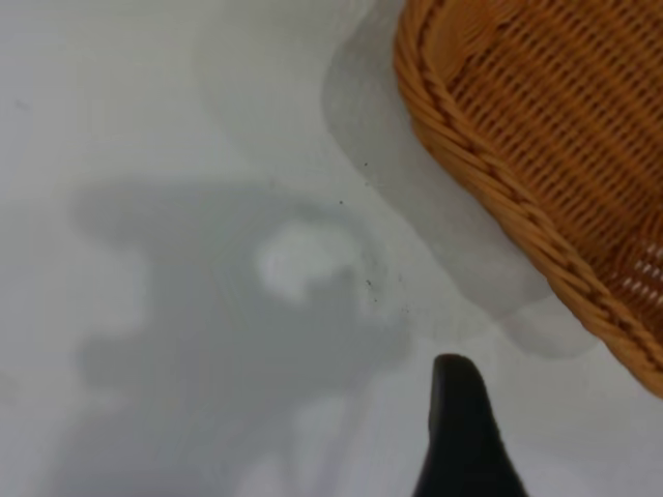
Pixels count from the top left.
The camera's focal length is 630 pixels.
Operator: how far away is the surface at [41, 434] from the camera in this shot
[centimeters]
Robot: Estimated at 29.2 centimeters.
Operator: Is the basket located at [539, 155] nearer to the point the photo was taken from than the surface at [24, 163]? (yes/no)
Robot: No.
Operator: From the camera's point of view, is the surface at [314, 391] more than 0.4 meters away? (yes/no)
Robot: No.
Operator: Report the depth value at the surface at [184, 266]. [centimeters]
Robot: Close to 30.4 centimeters.
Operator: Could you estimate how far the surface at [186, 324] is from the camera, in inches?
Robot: About 12.0 inches.
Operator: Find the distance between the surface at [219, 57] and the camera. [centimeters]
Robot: Roughly 30.8 centimeters from the viewpoint.
